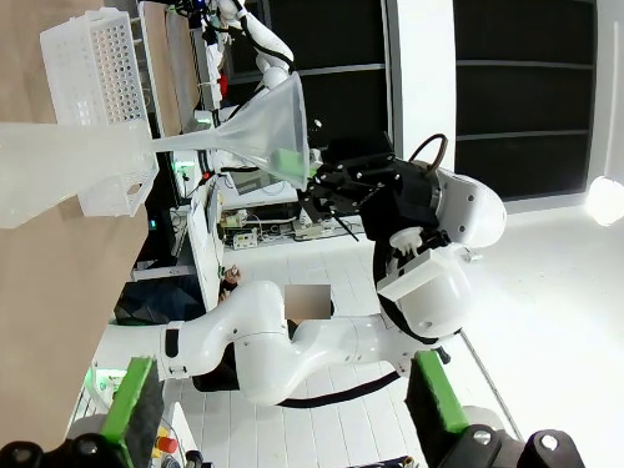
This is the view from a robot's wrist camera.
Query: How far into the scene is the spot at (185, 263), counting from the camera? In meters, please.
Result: Around 2.042 m.
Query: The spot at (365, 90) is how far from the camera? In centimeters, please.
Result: Roughly 419.7 cm from the viewpoint.
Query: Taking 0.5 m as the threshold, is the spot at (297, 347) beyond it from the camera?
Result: Yes.
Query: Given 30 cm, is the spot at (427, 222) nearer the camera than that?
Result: No.
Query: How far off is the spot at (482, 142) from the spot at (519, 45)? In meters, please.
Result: Around 1.126 m.
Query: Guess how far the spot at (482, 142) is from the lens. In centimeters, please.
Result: It's about 454.7 cm away.
